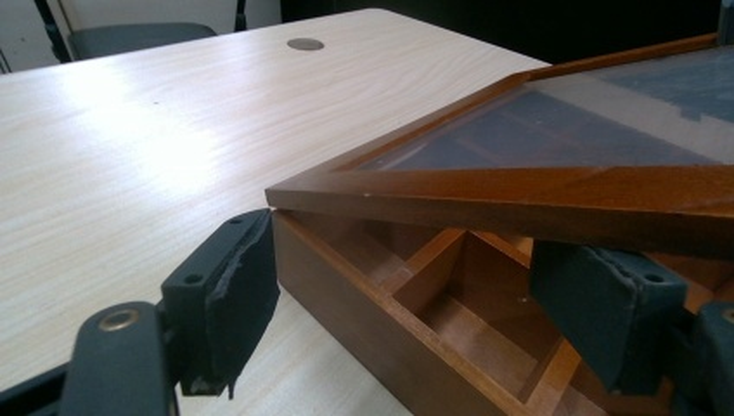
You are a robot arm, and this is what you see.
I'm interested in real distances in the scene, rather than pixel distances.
- Euclidean the spot at pixel (293, 299)–the spot at pixel (198, 307): 14.4 centimeters.
- closer to camera (the spot at pixel (115, 21) vs the spot at pixel (272, 122)): The spot at pixel (272, 122).
- the spot at pixel (68, 207) observed depth: 23.6 centimeters.
- the spot at pixel (592, 247) distance from viewpoint: 7.2 centimeters.
- the spot at pixel (592, 247) distance from the spot at pixel (115, 21): 172.0 centimeters.
- depth at the spot at pixel (198, 307): 6.4 centimeters.
- the spot at pixel (199, 191) depth: 25.9 centimeters.
- 3D dist the spot at pixel (68, 207) to the spot at pixel (199, 191): 7.8 centimeters.
